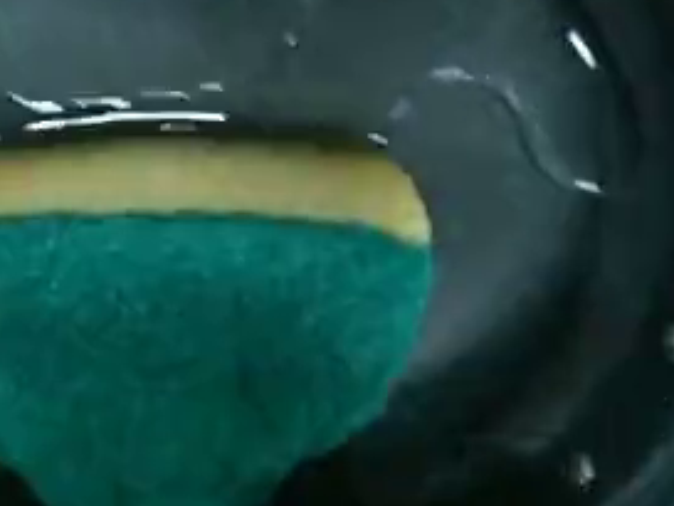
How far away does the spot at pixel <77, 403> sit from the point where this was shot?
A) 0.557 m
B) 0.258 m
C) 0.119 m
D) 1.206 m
C
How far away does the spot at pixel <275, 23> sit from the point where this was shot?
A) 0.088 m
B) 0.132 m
B
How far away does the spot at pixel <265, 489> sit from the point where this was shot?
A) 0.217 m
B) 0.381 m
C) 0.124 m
C
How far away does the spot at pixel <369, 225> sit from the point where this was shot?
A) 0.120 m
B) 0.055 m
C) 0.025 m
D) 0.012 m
A
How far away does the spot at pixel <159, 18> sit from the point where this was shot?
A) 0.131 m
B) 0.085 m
A
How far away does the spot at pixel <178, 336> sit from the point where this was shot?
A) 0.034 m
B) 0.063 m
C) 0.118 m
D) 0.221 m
C
